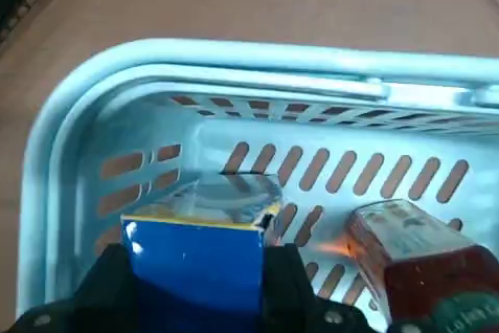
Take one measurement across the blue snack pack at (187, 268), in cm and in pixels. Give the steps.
Physical size ≈ 4.0 cm
Endpoints: (132, 267), (262, 271)
Apparent size = sqrt((262 - 132)^2 + (271 - 267)^2) = 130 px
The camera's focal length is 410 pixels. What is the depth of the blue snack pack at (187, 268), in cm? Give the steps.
Depth = focal length * physical size / apparent size = 410 * 4.0 / 130 = 12.6 cm
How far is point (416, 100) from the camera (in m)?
0.161
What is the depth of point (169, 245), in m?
0.123
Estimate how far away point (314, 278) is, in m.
0.334
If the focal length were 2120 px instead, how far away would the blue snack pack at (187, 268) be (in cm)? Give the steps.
Depth = focal length * physical size / apparent size = 2120 * 4.0 / 130 = 65.2 cm
